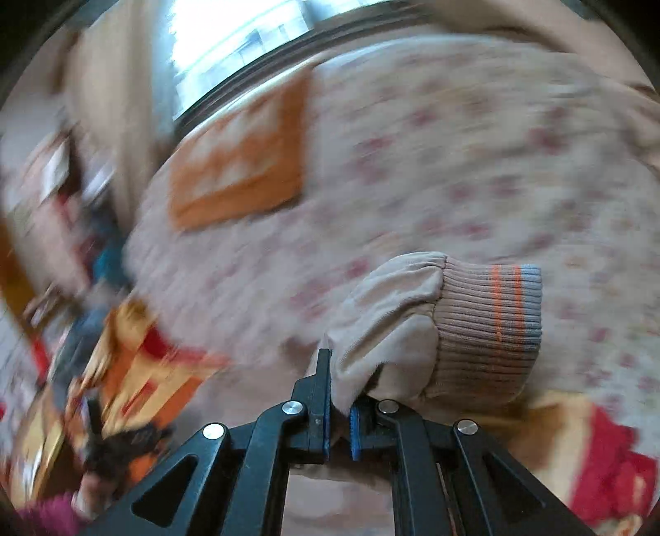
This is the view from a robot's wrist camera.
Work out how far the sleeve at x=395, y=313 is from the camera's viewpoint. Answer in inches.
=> Estimated at 3.4 in.
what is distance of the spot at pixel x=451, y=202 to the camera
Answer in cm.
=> Depth: 29.1 cm.
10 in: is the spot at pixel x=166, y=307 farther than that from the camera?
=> Yes.
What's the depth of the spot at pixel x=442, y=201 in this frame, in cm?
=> About 29.6 cm.
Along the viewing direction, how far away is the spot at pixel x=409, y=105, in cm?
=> Approximately 25.9 cm.
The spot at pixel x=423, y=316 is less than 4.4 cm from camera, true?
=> No.
